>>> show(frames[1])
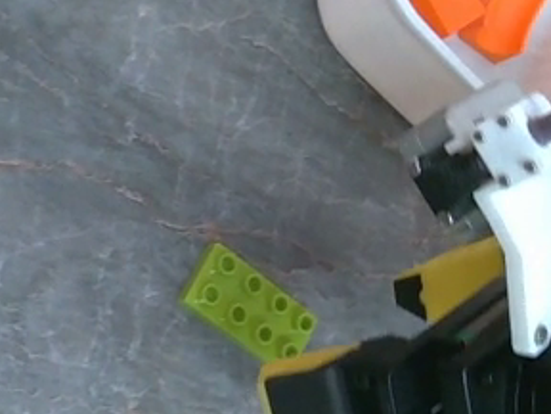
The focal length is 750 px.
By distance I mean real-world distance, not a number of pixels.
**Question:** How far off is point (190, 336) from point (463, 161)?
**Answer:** around 15.0 centimeters

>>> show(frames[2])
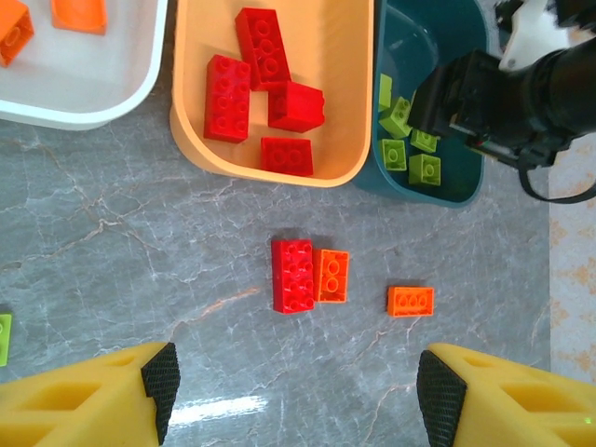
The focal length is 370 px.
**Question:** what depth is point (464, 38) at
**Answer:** around 42.5 centimeters

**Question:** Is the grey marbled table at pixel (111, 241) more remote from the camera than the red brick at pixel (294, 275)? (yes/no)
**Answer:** no

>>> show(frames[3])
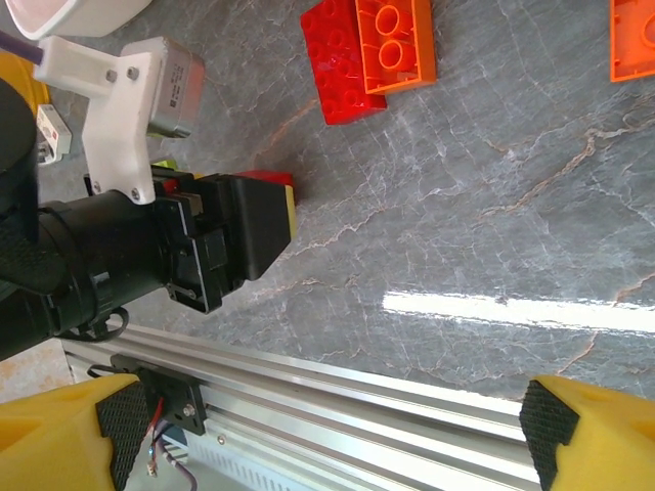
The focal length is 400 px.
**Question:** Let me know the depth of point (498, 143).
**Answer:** around 19.8 centimeters

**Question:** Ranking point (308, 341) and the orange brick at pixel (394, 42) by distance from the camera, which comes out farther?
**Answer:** point (308, 341)

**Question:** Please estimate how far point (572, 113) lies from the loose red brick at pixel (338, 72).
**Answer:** around 11.8 centimeters

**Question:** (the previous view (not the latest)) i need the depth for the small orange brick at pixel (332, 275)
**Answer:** around 34.4 centimeters

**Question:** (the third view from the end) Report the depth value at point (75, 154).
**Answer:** around 31.6 centimeters

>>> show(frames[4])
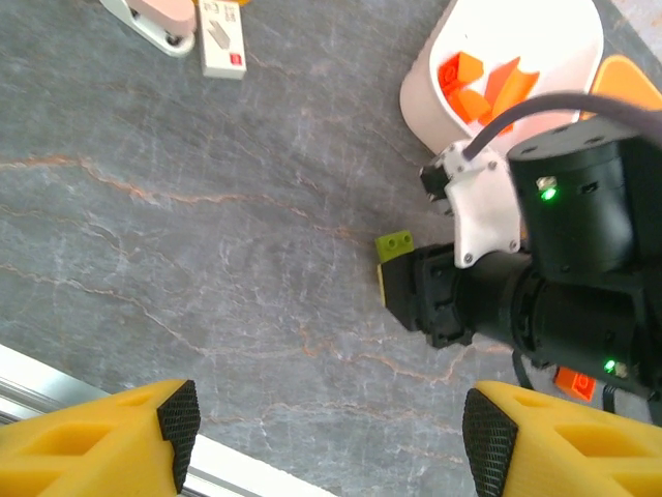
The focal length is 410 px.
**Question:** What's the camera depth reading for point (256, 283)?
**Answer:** around 30.9 centimeters

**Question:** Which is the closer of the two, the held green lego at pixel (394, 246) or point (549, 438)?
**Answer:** point (549, 438)

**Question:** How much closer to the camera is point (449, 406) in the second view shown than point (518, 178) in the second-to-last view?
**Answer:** 12.0 centimeters

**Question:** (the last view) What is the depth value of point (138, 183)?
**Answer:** around 28.2 centimeters

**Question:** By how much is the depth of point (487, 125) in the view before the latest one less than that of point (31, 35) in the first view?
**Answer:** 11.4 centimeters

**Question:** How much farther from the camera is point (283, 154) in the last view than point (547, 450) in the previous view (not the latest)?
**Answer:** 24.6 centimeters

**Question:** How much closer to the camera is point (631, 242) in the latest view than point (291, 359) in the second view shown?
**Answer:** 17.9 centimeters

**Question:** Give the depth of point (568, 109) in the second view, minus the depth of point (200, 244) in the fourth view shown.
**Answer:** -7.1 centimeters

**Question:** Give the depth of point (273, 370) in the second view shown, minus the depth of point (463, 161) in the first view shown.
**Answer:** 9.1 centimeters

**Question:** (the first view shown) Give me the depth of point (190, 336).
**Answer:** around 33.2 centimeters

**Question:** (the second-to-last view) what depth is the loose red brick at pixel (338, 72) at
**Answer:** around 21.9 centimeters

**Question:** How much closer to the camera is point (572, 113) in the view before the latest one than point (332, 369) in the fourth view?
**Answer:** 15.1 centimeters

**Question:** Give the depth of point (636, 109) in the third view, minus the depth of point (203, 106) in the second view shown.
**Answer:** -13.7 centimeters

